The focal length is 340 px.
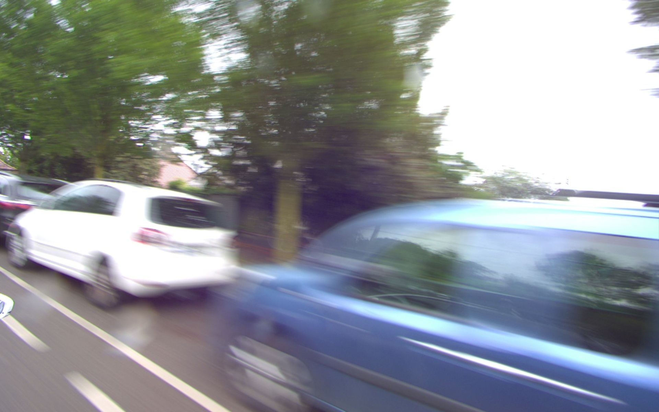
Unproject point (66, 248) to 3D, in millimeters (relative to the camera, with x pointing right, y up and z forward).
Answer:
(-3682, -449, 4717)

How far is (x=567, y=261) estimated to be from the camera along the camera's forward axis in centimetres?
172

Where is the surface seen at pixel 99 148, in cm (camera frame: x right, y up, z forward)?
(-688, 191, 1006)

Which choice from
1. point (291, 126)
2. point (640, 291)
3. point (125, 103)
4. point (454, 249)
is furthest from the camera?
point (125, 103)

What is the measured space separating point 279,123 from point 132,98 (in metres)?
5.43

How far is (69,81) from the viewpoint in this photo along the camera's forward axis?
7981mm

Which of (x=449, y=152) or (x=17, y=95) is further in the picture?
(x=17, y=95)

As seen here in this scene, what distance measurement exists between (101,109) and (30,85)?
315 centimetres

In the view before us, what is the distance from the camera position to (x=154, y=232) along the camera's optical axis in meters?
4.23

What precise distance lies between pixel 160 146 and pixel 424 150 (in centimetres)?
751

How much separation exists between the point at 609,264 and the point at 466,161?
7.32 metres

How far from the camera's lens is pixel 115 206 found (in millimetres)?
4357

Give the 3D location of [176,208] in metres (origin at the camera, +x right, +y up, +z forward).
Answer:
(-2.08, 0.08, 4.55)

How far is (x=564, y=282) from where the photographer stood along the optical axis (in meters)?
1.72

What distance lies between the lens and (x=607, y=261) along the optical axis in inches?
62.7

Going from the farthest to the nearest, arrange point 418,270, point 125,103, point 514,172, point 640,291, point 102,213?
point 514,172 > point 125,103 > point 102,213 > point 418,270 > point 640,291

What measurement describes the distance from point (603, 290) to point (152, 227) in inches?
173

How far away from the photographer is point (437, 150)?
10.1 meters

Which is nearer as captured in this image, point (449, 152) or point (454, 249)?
point (454, 249)

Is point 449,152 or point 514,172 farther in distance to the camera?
point 514,172

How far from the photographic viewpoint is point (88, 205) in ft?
15.3

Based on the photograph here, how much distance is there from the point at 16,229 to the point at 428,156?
375 inches

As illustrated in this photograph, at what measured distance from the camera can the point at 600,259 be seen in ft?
5.34
